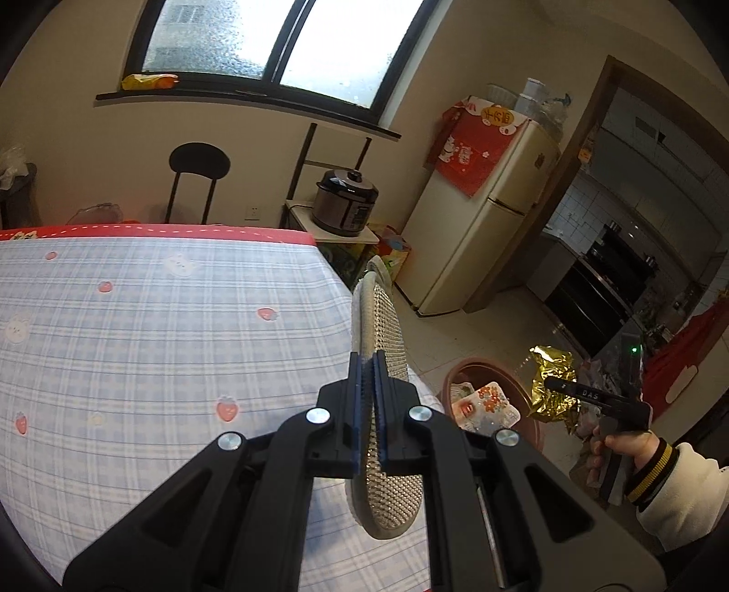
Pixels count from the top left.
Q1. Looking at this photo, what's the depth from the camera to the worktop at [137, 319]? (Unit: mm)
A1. 281

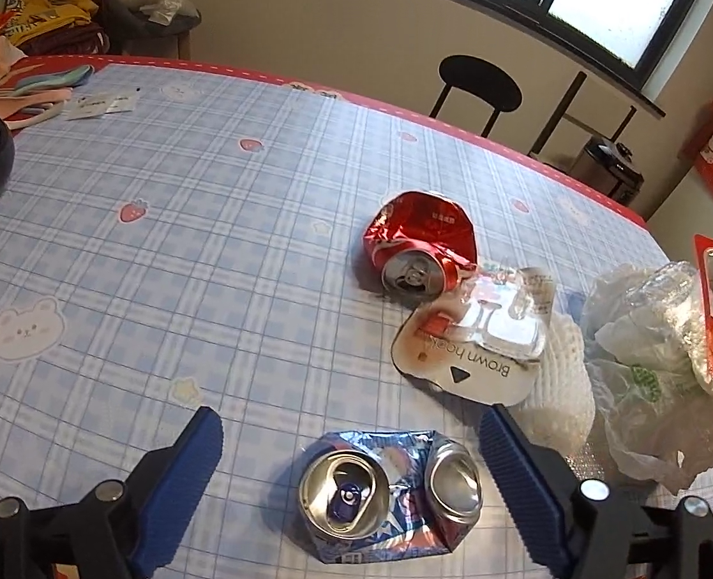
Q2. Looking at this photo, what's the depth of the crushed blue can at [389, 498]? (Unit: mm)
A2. 197

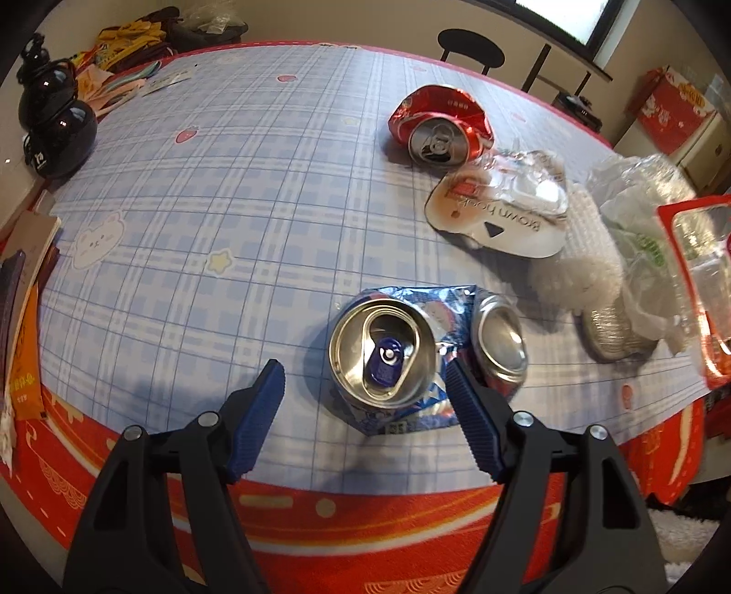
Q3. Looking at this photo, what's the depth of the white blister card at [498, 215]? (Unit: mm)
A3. 188

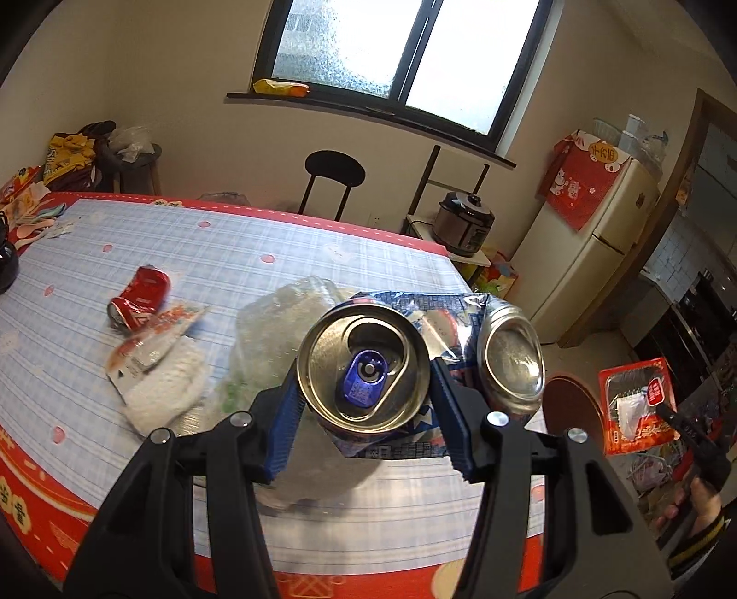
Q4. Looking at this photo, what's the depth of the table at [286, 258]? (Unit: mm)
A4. 498

